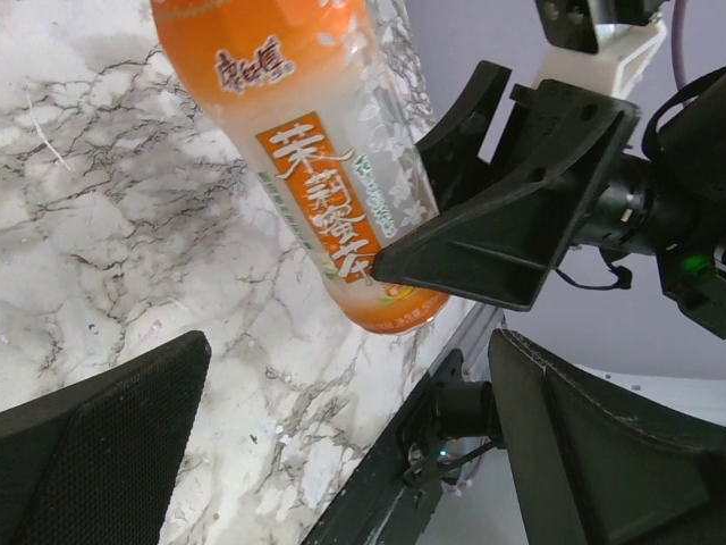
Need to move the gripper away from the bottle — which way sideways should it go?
right
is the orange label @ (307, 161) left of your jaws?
yes
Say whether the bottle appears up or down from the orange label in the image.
up
